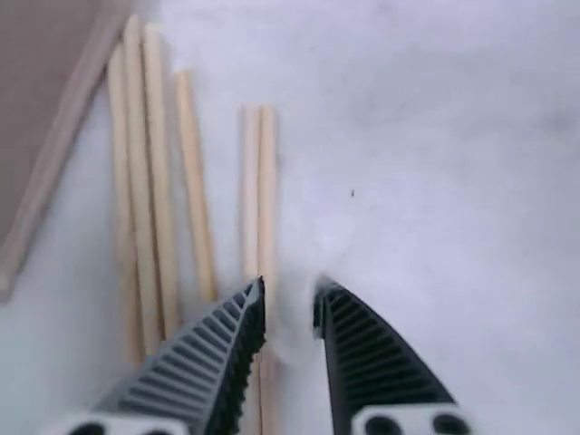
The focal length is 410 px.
Work out how far the surface at (272, 228) is from the surface at (432, 229). About 52 mm.
I need to know which of the surface at (199, 294) and the surface at (522, 65) is farther from the camera. The surface at (199, 294).
how far away is the surface at (144, 229) from the camera in this shot About 144 mm.
At what distance from the camera does the surface at (420, 289) appear? About 137 mm.
